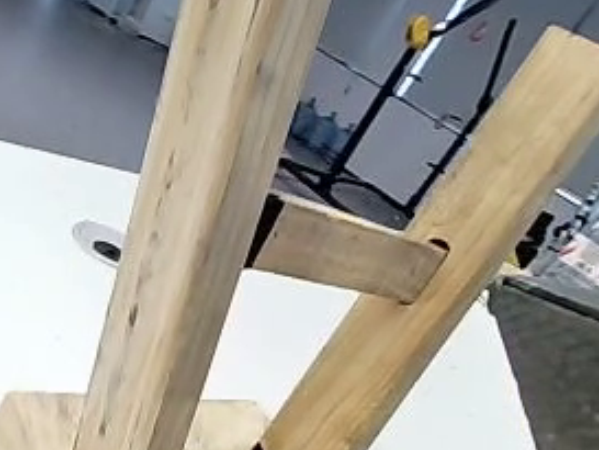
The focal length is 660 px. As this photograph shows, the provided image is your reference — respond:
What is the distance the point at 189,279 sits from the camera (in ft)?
0.574

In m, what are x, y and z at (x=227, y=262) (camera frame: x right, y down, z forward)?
(-0.020, 0.010, 0.178)

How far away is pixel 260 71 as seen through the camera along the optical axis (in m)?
0.158

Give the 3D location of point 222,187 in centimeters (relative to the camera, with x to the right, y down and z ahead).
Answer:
(-2.0, -0.9, 16.6)

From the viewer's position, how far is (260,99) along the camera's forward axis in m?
0.161

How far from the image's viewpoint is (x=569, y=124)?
9.83 inches

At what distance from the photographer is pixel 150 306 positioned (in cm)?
18.4

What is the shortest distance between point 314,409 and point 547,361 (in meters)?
0.197

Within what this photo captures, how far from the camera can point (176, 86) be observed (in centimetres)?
17.1

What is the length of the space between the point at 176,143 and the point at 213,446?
0.154 m

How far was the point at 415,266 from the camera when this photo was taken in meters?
0.250

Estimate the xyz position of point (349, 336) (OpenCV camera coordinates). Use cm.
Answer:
(2.0, 4.6, 27.0)

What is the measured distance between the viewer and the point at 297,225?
19.8cm

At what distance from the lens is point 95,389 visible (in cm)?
20.4

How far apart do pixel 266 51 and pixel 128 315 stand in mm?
87
